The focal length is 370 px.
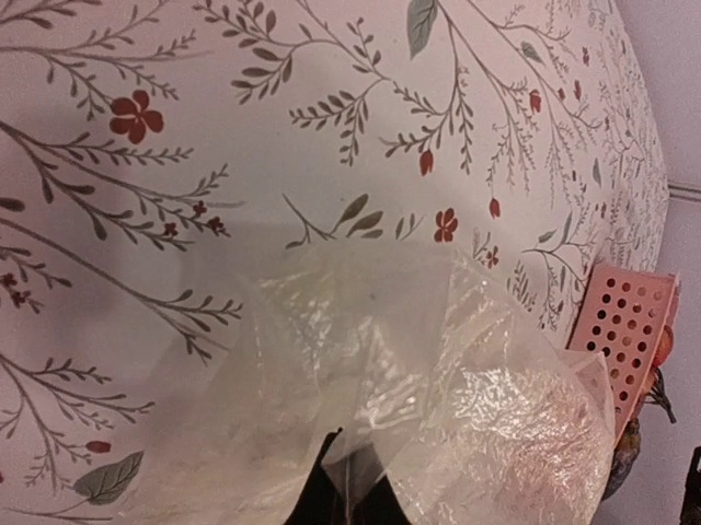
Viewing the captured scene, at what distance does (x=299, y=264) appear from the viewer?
0.123 meters

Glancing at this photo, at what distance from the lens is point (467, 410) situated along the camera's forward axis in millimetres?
159

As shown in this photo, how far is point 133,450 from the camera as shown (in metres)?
0.100

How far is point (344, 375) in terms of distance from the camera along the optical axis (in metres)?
0.137

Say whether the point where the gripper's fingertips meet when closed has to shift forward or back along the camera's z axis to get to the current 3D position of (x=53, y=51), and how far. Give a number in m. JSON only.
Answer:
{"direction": "back", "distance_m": 0.028}

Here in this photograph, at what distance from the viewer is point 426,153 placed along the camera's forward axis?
0.475 ft

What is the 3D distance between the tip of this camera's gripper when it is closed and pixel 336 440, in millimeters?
11

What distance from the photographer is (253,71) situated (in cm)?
9.9

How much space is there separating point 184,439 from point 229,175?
90 mm

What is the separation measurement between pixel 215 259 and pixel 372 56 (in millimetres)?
88

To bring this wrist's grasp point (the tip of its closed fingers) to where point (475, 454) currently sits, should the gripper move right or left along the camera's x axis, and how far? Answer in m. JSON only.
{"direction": "right", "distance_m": 0.063}

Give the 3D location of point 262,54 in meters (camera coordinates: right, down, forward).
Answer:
(-0.025, -0.061, 0.099)

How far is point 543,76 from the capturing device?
18.8 cm

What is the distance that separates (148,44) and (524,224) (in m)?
0.202

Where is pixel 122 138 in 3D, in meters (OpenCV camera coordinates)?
(-0.059, -0.031, 0.083)

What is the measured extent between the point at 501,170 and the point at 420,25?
3.32 inches

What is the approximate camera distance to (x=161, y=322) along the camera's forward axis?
100 mm

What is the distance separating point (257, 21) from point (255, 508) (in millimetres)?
184

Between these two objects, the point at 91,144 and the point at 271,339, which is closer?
the point at 91,144

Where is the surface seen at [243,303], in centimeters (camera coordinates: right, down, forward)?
(-3.3, 1.5, 11.4)

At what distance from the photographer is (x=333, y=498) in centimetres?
6.3

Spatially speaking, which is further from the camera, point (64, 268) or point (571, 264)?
point (571, 264)

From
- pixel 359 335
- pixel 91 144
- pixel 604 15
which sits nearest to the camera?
pixel 91 144

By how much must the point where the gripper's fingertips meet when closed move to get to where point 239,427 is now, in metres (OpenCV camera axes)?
(-0.039, 0.009, 0.028)

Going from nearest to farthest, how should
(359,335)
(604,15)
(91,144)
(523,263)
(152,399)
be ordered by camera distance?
(91,144) → (152,399) → (359,335) → (523,263) → (604,15)

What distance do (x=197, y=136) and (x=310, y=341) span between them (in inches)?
3.05

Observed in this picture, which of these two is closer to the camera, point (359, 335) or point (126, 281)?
point (126, 281)
